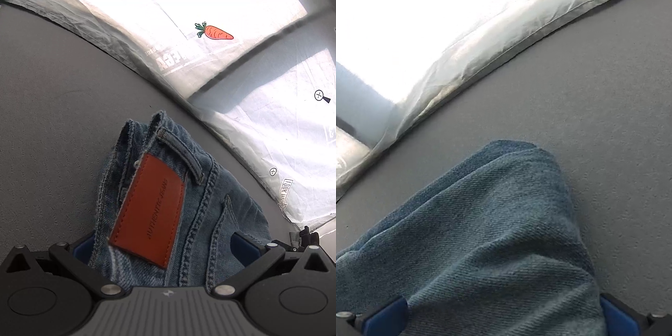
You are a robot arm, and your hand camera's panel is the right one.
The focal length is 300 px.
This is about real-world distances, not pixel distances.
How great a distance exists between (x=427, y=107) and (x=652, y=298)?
0.332 m

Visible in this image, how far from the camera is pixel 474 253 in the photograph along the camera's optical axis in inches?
5.21

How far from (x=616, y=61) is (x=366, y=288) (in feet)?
0.849

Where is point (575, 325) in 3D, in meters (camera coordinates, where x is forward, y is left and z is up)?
(0.103, -0.028, -0.060)

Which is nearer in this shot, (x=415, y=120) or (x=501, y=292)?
(x=501, y=292)

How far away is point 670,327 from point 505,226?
0.086 m

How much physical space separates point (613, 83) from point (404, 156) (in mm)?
256

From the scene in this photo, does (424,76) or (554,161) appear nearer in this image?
(554,161)

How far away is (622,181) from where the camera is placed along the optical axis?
0.571 ft

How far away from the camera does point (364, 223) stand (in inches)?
13.56

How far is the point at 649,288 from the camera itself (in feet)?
0.428

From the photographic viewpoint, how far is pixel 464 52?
13.55 inches

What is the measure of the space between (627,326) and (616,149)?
126 millimetres

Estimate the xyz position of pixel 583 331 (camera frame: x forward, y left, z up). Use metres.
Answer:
(0.100, -0.031, -0.061)

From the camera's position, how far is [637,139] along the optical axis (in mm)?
184

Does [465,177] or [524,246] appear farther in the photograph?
[465,177]

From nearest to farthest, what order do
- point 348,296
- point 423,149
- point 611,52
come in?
1. point 348,296
2. point 611,52
3. point 423,149

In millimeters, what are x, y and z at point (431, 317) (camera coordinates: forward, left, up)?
(128, 35, -70)

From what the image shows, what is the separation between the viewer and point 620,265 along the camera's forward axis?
147 millimetres

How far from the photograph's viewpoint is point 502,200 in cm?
15.2

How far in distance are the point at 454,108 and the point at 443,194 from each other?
20.2 centimetres

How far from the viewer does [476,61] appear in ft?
1.137

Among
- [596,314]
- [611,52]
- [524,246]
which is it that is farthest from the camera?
[611,52]
